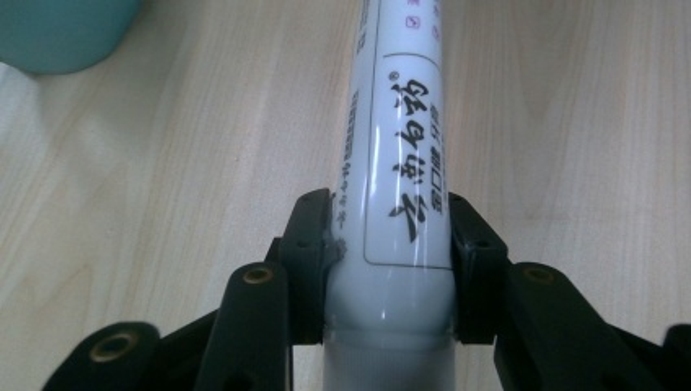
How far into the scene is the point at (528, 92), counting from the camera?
152 millimeters
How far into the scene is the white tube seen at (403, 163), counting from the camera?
72 millimeters
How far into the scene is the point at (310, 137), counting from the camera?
149 millimeters
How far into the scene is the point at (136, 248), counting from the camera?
140 millimeters
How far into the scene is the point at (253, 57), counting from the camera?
157 millimeters
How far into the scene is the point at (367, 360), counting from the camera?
67 millimeters
